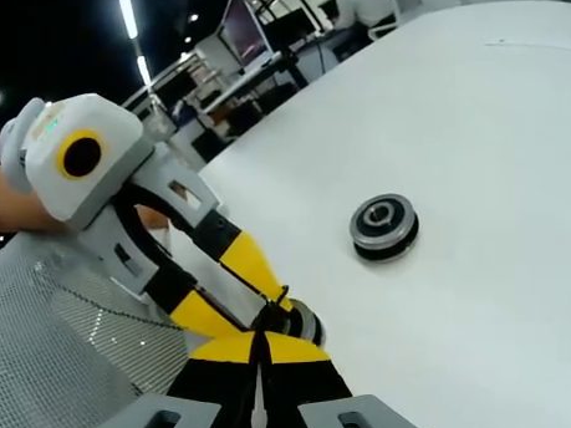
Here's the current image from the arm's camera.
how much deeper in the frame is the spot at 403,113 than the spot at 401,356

Approx. 159 millimeters.

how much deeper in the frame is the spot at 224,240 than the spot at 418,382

Approx. 48 millimeters.

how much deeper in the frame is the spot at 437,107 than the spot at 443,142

Approx. 41 millimeters.

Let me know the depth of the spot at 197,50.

Approx. 3654 millimeters.

